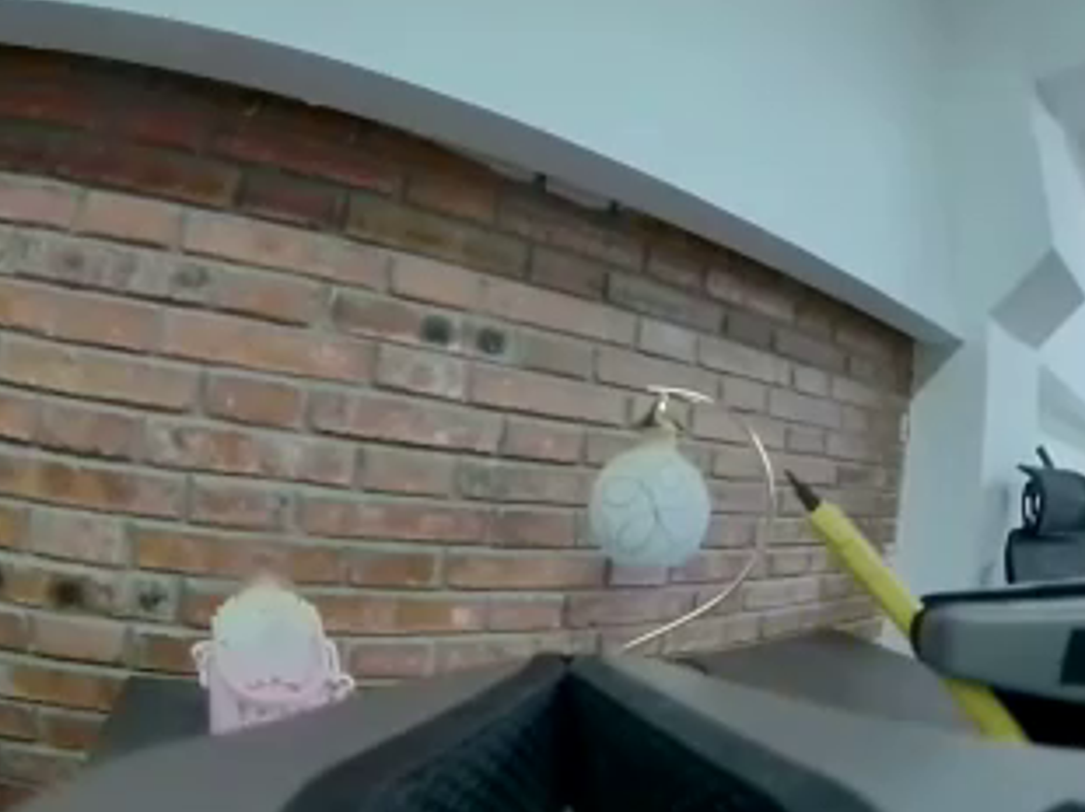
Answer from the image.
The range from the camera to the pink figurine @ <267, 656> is 36.8 centimetres.
